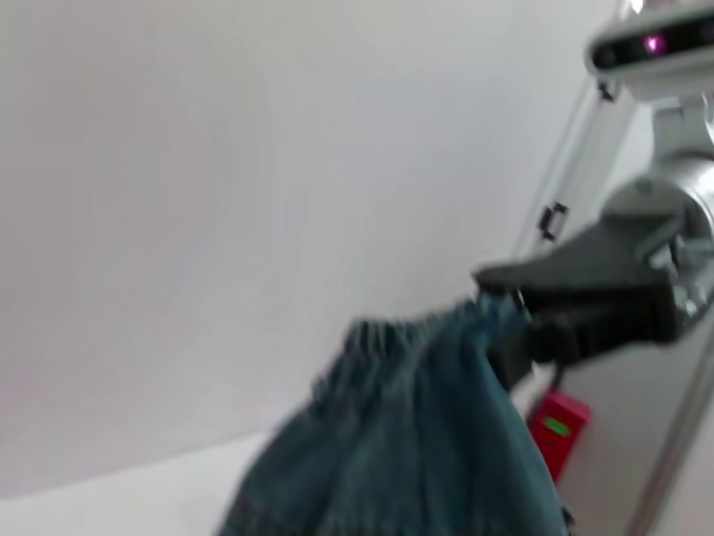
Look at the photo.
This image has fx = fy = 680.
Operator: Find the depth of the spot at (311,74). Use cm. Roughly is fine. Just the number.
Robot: 51
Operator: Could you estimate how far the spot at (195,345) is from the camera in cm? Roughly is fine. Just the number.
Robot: 55
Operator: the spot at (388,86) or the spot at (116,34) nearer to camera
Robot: spot at (116,34)
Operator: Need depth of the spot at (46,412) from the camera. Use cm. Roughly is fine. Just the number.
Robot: 45
